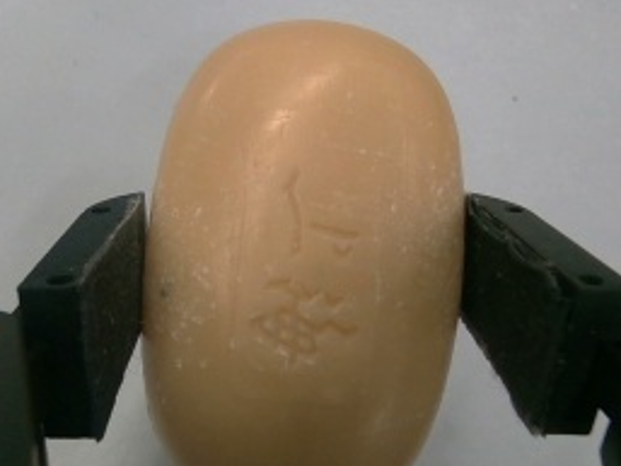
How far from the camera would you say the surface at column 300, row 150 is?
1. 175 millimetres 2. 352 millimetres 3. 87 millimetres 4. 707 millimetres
3. 87 millimetres

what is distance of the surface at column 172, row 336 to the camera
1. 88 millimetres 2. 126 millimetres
1. 88 millimetres

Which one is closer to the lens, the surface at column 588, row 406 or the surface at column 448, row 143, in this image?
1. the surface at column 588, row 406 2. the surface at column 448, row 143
1. the surface at column 588, row 406

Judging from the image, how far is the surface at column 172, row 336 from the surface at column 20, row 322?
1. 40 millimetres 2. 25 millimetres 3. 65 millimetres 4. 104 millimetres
2. 25 millimetres

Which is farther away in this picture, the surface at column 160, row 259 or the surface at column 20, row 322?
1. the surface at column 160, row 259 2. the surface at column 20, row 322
1. the surface at column 160, row 259

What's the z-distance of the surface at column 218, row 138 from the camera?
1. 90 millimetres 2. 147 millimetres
1. 90 millimetres

